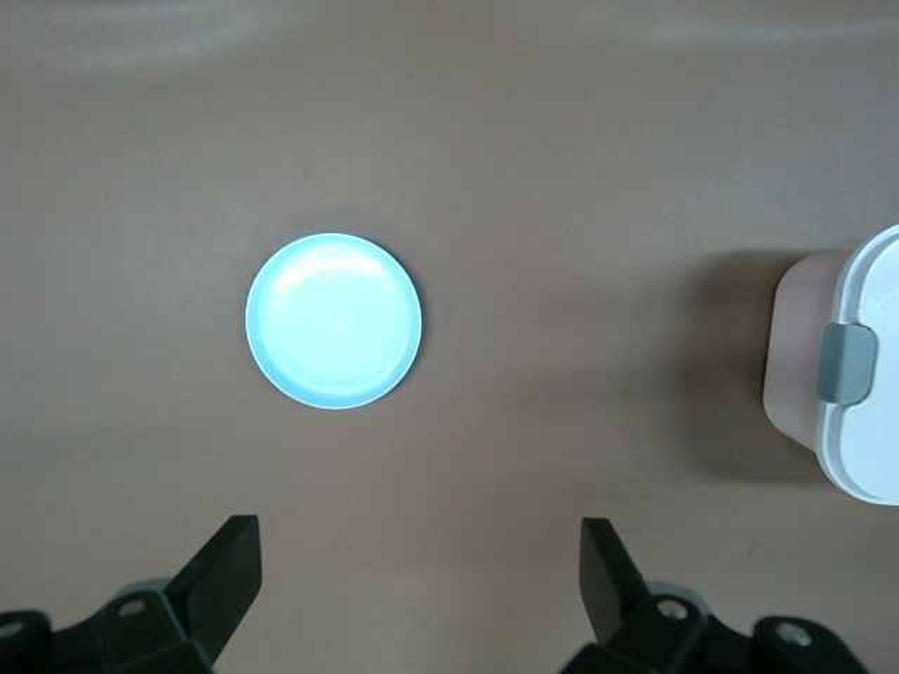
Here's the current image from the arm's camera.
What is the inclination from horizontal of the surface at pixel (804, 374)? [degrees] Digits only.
77
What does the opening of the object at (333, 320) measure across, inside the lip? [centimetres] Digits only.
17.4
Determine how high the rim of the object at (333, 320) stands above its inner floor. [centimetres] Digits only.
1.2
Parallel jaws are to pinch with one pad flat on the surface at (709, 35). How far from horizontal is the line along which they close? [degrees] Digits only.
90
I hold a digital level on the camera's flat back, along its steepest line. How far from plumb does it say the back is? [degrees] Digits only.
83
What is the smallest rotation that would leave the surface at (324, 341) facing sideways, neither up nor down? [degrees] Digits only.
89
